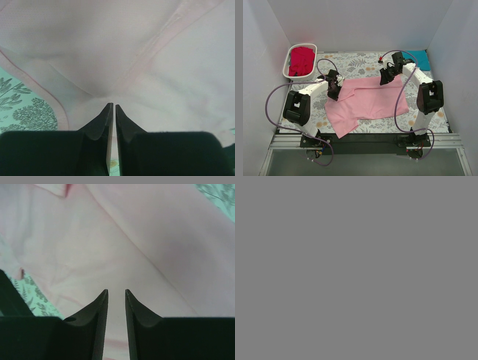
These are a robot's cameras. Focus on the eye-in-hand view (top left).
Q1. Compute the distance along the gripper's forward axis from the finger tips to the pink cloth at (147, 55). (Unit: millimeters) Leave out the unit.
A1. 41

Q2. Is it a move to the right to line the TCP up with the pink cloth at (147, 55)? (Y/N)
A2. Y.

